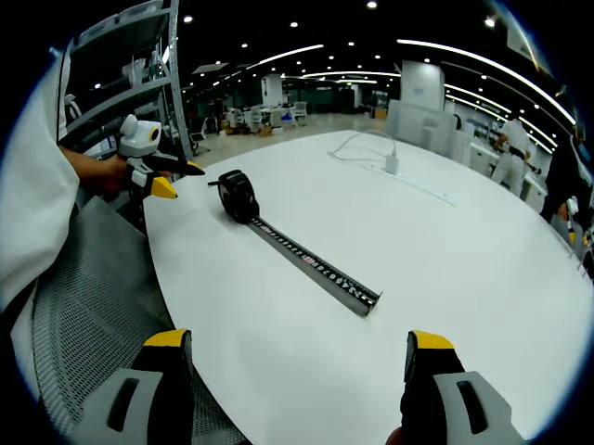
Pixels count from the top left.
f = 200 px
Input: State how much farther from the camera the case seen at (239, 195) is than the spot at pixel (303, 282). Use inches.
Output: 2.9 in
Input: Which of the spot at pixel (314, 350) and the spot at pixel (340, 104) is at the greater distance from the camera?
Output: the spot at pixel (340, 104)
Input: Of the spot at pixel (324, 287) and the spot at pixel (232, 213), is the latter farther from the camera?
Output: yes
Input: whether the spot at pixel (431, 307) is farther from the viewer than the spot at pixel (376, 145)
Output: no
